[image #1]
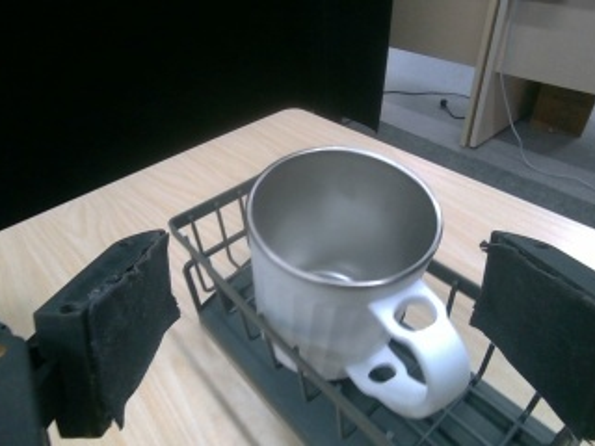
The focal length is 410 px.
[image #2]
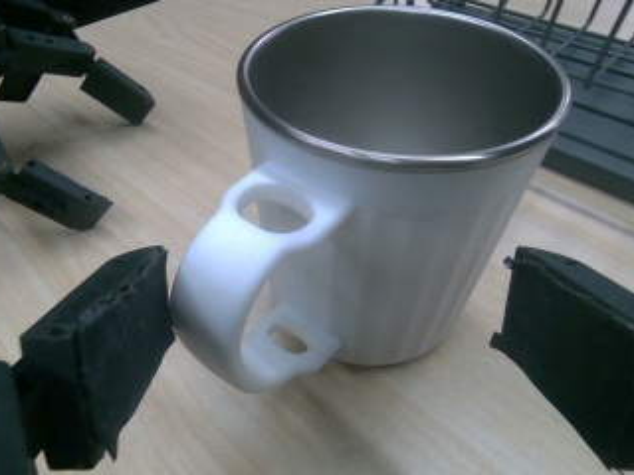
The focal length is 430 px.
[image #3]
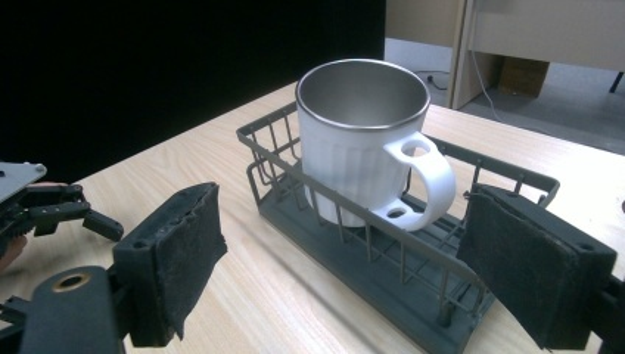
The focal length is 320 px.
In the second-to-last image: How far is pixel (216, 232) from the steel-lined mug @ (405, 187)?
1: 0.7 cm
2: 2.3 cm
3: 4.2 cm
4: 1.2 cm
3
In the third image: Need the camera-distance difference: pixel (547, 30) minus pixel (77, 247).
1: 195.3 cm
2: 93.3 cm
2
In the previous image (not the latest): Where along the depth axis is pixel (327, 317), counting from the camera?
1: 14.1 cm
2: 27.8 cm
1
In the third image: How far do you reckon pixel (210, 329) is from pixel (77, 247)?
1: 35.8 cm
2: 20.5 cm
2
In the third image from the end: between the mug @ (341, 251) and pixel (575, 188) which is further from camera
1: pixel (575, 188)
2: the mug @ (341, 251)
1
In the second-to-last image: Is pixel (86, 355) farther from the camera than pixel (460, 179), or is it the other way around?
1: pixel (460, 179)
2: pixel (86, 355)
1
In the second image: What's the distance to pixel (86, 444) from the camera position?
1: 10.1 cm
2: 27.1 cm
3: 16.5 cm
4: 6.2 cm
4
